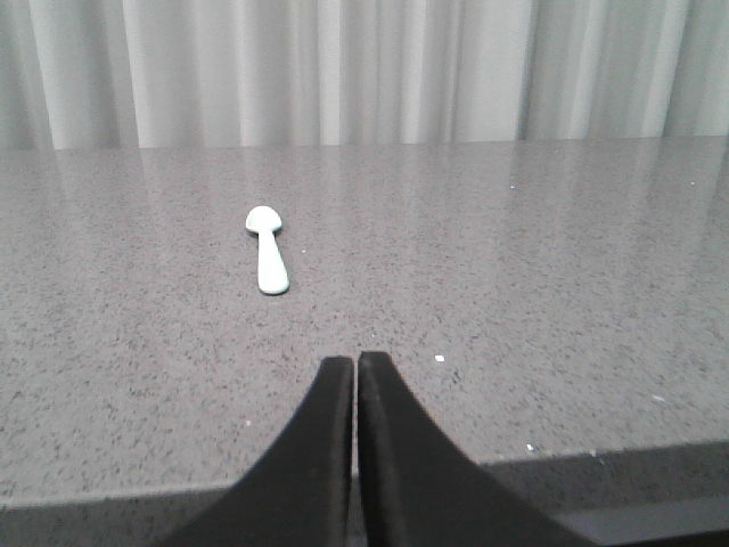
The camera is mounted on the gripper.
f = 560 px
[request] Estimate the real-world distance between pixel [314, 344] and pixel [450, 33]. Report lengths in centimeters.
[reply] 65.3 centimeters
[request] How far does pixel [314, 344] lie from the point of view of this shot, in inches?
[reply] 13.6 inches
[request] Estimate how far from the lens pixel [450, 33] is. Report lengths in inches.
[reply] 33.4 inches
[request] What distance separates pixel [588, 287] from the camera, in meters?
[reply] 0.419 meters
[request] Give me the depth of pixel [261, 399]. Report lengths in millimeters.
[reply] 299 millimeters
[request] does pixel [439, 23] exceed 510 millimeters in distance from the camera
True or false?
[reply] true
